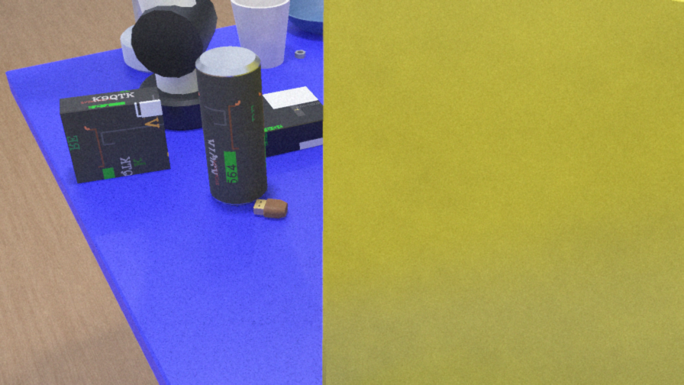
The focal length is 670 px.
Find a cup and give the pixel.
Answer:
[262,28]

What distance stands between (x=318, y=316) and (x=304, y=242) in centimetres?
8.7

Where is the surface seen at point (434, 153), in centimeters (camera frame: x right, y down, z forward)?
(4.3, -1.8, 30.9)

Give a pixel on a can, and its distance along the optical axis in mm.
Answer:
[233,124], 550 mm

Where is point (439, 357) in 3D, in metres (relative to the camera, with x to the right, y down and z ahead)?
(0.056, 0.095, 0.382)

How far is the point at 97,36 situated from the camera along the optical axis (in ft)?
8.620

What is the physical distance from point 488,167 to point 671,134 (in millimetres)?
75

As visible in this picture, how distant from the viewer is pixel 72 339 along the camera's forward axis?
1353 mm

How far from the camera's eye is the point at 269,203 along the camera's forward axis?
1.927ft

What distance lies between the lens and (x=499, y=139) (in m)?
0.293

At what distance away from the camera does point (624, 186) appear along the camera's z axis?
0.929 ft

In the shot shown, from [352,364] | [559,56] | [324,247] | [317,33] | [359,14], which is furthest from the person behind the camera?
[317,33]

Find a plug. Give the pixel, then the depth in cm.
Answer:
[271,208], 58.3 cm

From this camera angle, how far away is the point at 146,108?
1.989 ft

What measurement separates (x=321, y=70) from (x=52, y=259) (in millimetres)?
1011

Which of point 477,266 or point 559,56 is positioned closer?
point 559,56

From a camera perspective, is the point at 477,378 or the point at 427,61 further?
the point at 477,378

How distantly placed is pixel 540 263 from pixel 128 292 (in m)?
0.323

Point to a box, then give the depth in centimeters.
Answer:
(291, 121), 67.1 centimeters

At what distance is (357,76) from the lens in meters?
0.302

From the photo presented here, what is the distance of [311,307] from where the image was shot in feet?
1.643
